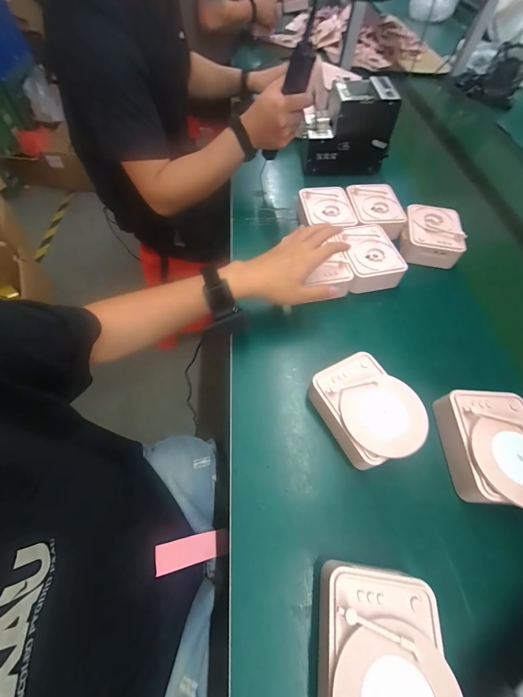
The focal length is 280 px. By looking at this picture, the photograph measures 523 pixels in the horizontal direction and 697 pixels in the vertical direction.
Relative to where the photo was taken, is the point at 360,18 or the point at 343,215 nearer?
the point at 343,215

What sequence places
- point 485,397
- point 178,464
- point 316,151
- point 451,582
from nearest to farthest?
point 451,582 → point 485,397 → point 178,464 → point 316,151

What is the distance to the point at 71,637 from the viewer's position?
0.28 metres

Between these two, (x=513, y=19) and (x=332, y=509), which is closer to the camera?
(x=332, y=509)

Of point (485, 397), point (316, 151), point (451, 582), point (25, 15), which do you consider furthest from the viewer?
point (25, 15)

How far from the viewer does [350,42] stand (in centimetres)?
92.2

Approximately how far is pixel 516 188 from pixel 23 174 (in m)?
2.12

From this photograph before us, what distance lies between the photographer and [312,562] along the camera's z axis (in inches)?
11.67

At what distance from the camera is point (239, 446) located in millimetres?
365

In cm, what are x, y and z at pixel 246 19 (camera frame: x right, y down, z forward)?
(-5.4, -119.5, 100.0)

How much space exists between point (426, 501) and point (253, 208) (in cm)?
61.1

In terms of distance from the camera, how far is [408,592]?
252 millimetres

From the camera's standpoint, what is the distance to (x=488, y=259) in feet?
1.79

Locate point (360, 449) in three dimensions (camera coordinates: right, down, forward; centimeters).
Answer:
(11.4, 11.6, 31.6)

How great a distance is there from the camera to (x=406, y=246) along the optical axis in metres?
0.51

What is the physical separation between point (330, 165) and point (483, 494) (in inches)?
27.04

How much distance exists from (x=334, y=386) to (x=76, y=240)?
1.71 meters

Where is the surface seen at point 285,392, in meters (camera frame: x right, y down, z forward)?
(0.034, 0.063, 0.396)

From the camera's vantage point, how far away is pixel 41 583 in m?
0.21

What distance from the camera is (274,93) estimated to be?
0.48 meters

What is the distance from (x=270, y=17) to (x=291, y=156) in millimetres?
810

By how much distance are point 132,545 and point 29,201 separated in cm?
183.4

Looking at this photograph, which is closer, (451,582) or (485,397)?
(451,582)
